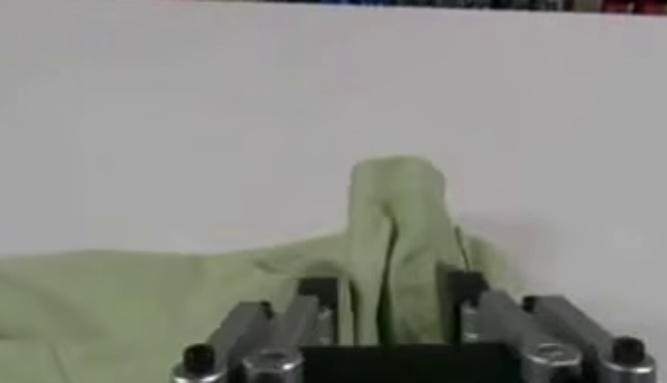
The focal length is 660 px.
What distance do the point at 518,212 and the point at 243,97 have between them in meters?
0.21

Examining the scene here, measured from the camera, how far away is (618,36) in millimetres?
536

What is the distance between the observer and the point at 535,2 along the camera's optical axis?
1.27 m

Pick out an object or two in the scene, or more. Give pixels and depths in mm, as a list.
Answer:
- shirt [34, 346]: 275 mm
- table [135, 111]: 455 mm

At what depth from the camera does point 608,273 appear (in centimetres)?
32.5

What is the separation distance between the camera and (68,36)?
54.6 cm

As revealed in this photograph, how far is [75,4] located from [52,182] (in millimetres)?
270

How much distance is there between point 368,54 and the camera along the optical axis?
1.689ft

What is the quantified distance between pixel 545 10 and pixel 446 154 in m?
0.98

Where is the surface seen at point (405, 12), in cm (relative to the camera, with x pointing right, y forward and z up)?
(6.6, 58.0, 16.1)

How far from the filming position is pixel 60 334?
0.953 ft

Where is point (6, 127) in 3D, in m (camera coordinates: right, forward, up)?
(-0.214, 0.442, 0.043)

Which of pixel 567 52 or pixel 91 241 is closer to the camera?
pixel 91 241

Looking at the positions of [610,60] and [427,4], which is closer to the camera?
[610,60]

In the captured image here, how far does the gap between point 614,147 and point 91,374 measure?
0.33 meters

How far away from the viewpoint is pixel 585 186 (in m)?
0.38

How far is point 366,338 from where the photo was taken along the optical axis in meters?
0.26

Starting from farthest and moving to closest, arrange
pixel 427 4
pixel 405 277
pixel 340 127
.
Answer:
pixel 427 4 → pixel 340 127 → pixel 405 277
